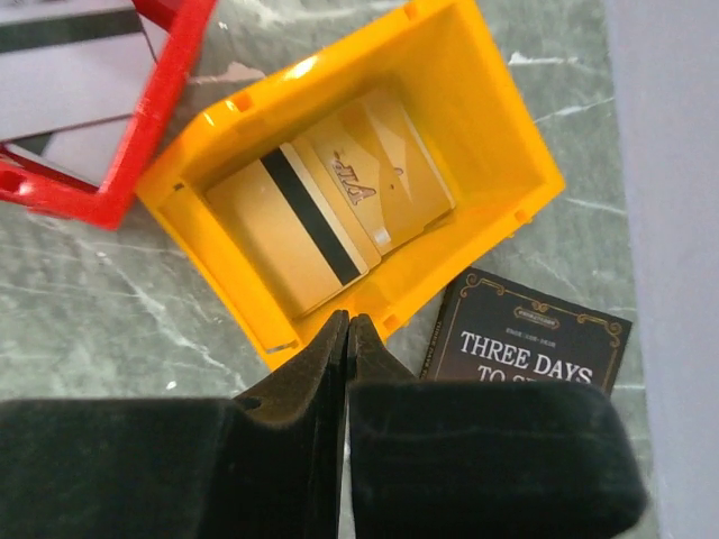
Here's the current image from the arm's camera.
estimated depth of the yellow bin at column 494, row 125 = 23 cm
closer to camera (point column 637, row 188 vs point column 288, row 157) = Point column 288, row 157
depth at point column 597, row 468 = 3 cm
farther from camera (point column 663, row 420 vs point column 404, row 47) = Point column 663, row 420
point column 336, row 372 distance to camera = 9 cm
point column 637, row 188 to point column 288, row 157 straight line = 27 cm
